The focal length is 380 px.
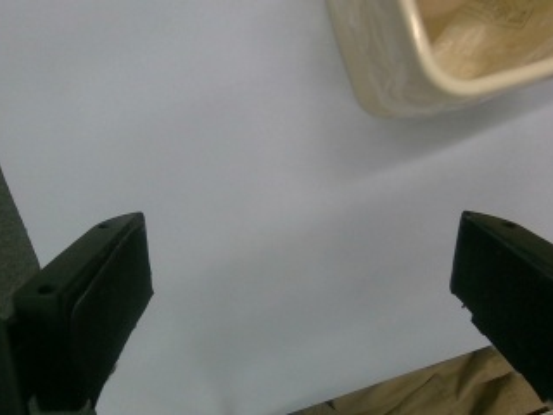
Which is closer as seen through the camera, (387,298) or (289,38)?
(289,38)

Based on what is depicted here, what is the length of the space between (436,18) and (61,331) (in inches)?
14.38

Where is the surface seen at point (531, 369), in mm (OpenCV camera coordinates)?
(51, 32, 76)

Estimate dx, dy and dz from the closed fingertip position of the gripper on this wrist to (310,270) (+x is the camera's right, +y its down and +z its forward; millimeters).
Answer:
(26, 52, 242)

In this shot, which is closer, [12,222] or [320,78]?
[320,78]

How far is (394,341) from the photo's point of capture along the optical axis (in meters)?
0.37

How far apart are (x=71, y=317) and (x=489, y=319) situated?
88mm

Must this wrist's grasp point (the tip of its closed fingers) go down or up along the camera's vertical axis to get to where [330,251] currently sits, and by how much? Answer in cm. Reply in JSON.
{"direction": "down", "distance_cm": 3.4}

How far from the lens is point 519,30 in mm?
296

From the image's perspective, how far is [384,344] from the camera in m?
0.37

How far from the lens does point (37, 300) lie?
6.0 centimetres

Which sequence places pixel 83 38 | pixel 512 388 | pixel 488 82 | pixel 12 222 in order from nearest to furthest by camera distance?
1. pixel 488 82
2. pixel 83 38
3. pixel 512 388
4. pixel 12 222

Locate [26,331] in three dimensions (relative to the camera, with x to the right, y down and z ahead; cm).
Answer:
(-4.2, 2.1, 6.2)

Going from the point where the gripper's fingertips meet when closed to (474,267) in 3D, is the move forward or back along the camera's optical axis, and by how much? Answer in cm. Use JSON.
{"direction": "back", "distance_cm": 2.2}

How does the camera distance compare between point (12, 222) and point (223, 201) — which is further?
point (12, 222)

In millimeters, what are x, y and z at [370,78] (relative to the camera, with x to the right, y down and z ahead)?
(70, -96, 280)

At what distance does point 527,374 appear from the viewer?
0.252ft

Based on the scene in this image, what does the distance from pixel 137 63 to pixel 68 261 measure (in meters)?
0.29

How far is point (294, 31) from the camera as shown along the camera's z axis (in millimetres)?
328

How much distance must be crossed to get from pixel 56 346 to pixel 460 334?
1.299ft

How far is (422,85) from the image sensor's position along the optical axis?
8.12 inches

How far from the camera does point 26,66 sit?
31.4 cm

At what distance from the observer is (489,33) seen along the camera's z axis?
31.8 cm

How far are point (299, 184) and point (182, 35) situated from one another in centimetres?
16.5

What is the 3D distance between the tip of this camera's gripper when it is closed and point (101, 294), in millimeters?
59

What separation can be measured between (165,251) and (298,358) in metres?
0.17

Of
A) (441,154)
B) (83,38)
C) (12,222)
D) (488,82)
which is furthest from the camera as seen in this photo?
(12,222)
